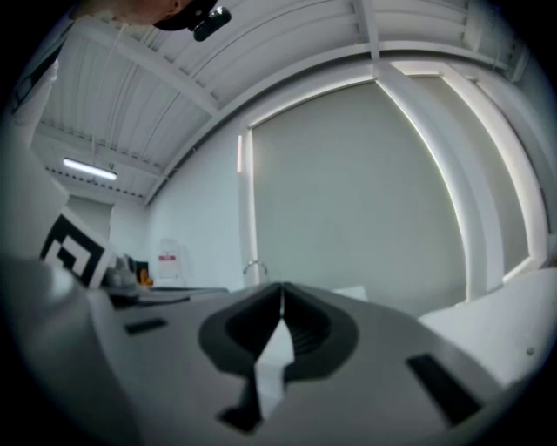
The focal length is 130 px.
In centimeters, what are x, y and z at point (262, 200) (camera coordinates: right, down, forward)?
(-16.5, -17.3, 108.4)

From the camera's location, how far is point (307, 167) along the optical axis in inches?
36.97

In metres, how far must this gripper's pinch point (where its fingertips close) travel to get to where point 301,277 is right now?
0.82

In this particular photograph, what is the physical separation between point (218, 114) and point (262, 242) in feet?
5.09

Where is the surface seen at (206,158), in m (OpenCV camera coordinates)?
(-0.932, -0.783, 1.399)

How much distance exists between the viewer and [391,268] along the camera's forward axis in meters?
0.61

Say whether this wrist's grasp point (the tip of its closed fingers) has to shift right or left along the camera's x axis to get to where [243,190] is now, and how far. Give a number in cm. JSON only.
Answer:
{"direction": "left", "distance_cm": 32.3}

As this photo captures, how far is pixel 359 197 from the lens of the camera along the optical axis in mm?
750

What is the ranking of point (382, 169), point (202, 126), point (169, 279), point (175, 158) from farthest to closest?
point (175, 158)
point (202, 126)
point (169, 279)
point (382, 169)

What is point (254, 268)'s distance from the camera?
99.2 cm

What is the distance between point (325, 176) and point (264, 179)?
1.711 feet

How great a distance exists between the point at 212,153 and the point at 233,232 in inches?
41.77

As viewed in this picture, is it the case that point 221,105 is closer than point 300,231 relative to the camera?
No

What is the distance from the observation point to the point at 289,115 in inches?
43.46

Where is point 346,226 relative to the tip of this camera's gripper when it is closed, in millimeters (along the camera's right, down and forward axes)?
(409, -18, 657)

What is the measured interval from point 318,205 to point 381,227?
419 mm

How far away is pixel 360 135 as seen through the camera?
0.78 metres

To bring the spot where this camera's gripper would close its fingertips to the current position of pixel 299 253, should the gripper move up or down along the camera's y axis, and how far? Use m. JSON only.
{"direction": "down", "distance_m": 0.171}

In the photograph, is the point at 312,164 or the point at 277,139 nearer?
the point at 312,164

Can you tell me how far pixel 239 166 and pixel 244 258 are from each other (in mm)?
783

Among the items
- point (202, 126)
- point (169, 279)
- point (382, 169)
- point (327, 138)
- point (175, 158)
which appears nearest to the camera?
point (382, 169)

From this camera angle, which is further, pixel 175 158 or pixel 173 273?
pixel 175 158

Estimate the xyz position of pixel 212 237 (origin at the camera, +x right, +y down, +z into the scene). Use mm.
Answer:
(-616, 143, 1082)

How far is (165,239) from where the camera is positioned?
1.20 m

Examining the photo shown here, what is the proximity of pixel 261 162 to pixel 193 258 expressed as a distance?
1.20 m

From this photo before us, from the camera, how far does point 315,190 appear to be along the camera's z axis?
2.913ft

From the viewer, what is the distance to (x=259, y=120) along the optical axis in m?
1.25
